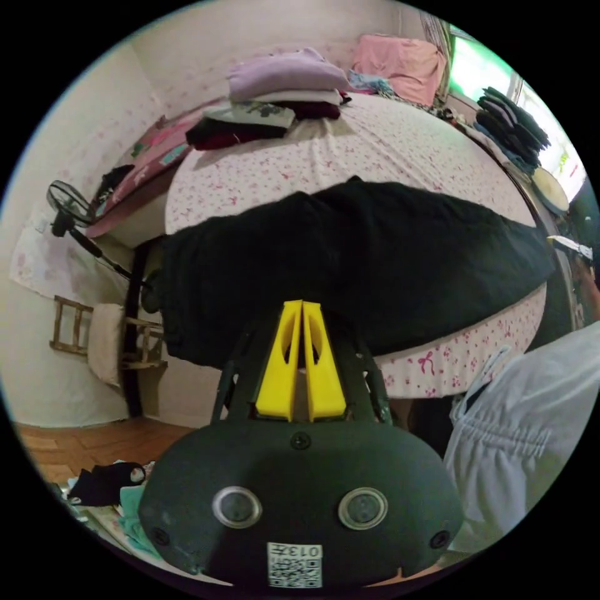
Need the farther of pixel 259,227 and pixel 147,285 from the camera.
Pixel 147,285.
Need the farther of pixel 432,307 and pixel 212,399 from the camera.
Pixel 212,399.
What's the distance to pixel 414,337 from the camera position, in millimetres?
211 mm.
